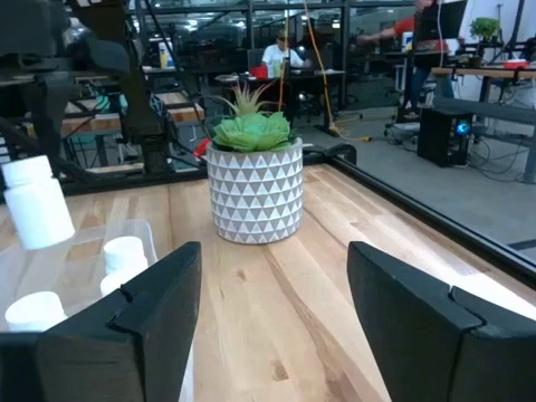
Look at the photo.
Q: What would a ruler say the bottle at column 32, row 194 is, lengthwise?
A: roughly 69 mm
